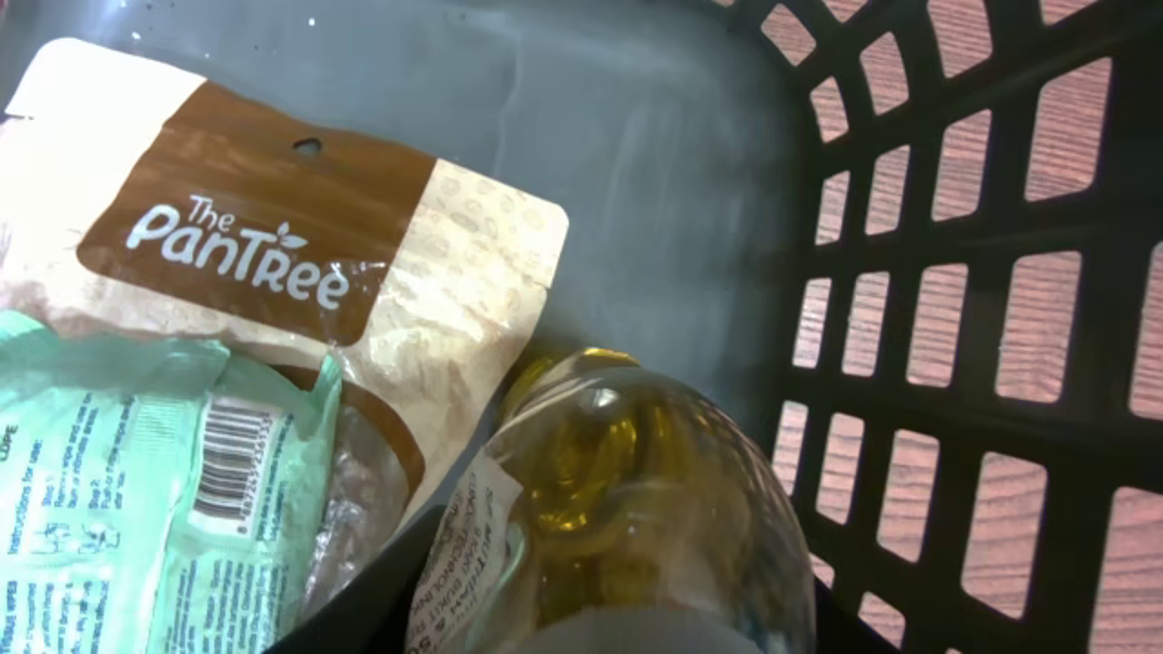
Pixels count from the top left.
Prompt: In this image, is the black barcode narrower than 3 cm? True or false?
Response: true

